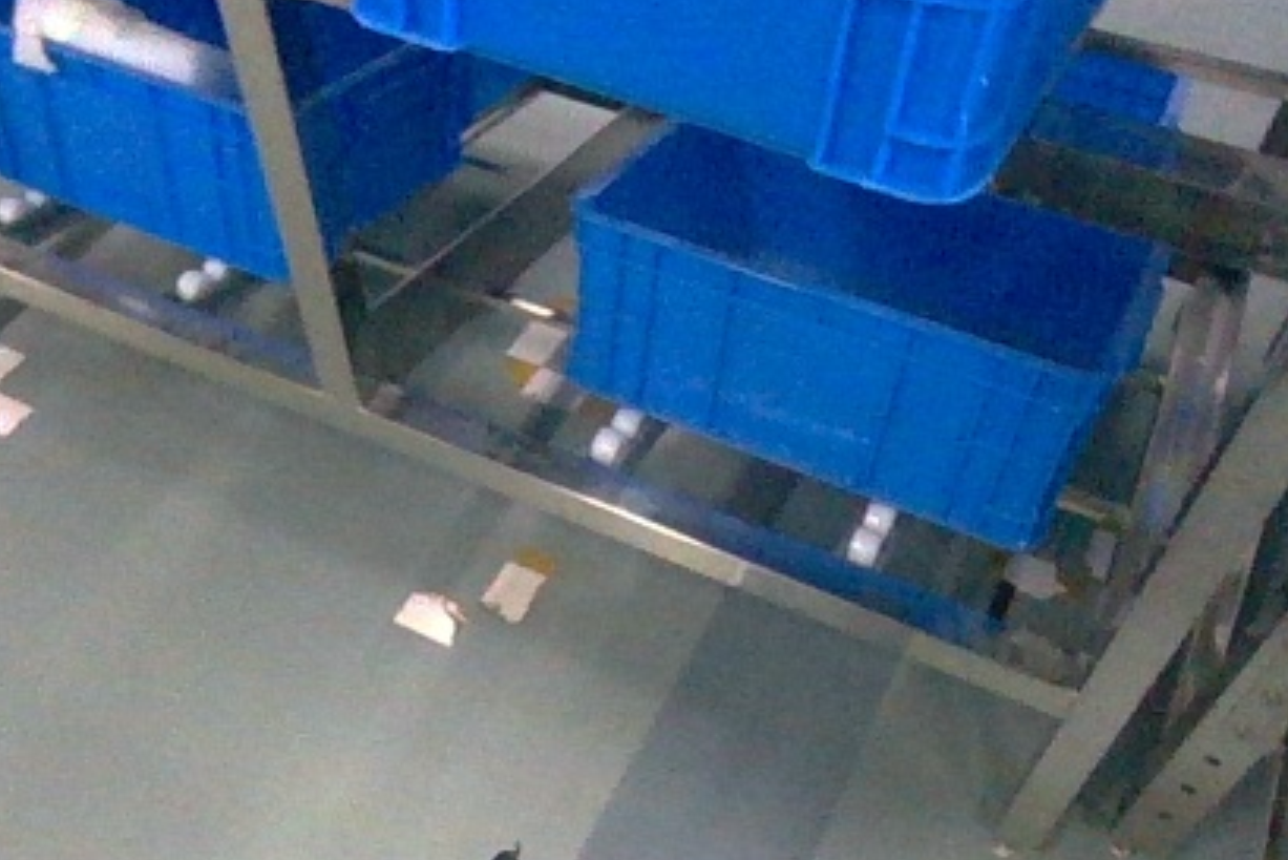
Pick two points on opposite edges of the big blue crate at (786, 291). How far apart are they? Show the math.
Physical size ≈ 40.8 cm
Endpoints: (578, 217), (1100, 404)
Apparent size = √((1100 - 578)² + (404 - 217)²) = 554 px
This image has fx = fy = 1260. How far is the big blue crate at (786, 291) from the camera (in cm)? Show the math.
Depth = focal length · physical size / apparent size = 1260 · 40.8 / 554 = 92.8 cm
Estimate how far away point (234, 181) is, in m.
1.096
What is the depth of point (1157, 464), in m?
1.072
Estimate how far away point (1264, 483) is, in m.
0.695
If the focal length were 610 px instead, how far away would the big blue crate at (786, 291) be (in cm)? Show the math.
Depth = focal length · physical size / apparent size = 610 · 40.8 / 554 = 44.9 cm
